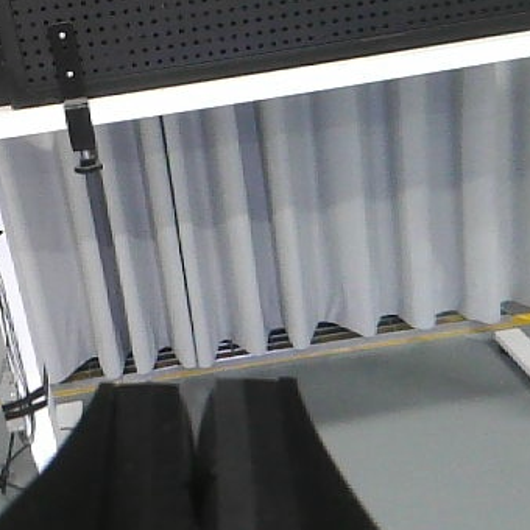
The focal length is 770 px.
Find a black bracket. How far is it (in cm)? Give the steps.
Pixel: (63, 38)
Edge pixels: (60, 24), (89, 173)
Span in pixels = sqrt((89 - 60)**2 + (173 - 24)**2) = 152 px
Physical span ~ 17.9 cm
Depth = focal length * physical span / span in pixels = 770 * 17.9 / 152 = 90.7 cm
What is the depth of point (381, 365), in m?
1.81
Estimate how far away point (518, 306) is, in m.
1.94
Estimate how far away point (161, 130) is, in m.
1.63
